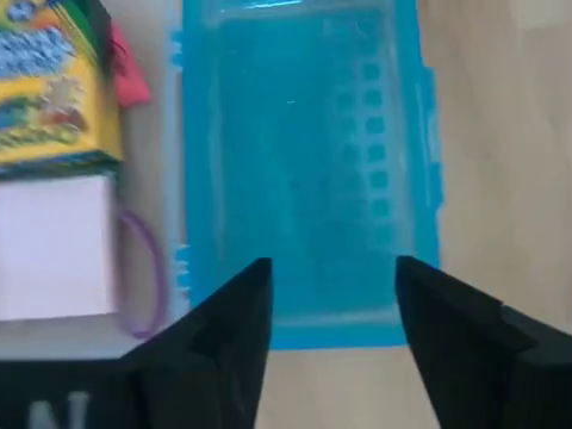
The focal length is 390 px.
Relative to my fingertips, how far to the side is the purple scissors handle at pixel [144, 280]?
Options: 10.0 cm right | 10.0 cm left
10.0 cm left
how far do I still have to push forward to be even with the purple scissors handle at pixel [144, 280]
Options: 20.2 cm | 10.4 cm
10.4 cm
